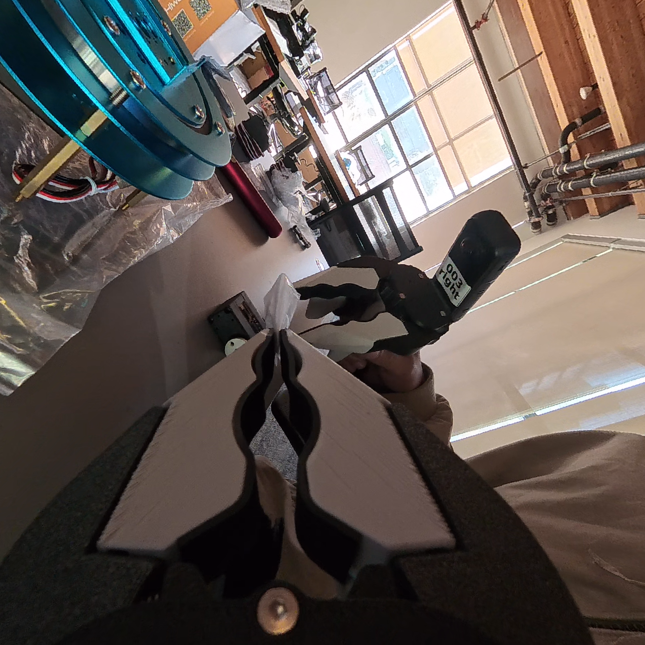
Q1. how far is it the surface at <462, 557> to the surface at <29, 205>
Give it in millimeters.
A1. It comes to 203 millimeters.

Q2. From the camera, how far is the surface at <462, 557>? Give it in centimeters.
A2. I'd estimate 6.0 centimeters.

